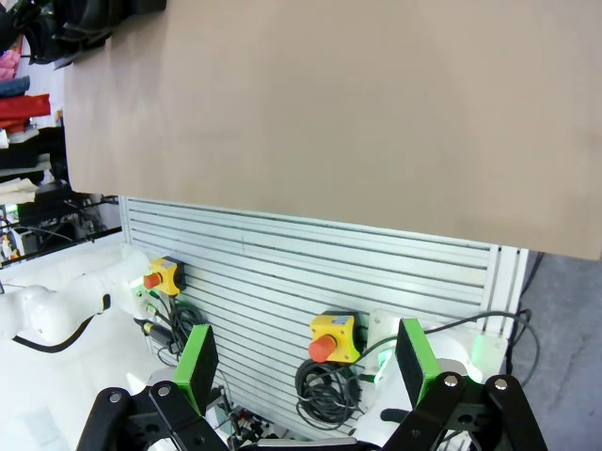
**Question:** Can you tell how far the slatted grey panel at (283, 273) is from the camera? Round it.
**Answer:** ~67 cm

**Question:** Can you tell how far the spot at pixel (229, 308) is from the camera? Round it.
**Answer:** ~79 cm

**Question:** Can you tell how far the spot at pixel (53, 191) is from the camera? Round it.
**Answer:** ~246 cm

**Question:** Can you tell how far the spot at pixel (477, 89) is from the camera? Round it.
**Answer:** ~29 cm

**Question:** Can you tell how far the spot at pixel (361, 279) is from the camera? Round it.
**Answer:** ~58 cm

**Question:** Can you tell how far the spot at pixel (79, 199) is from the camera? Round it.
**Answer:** ~269 cm

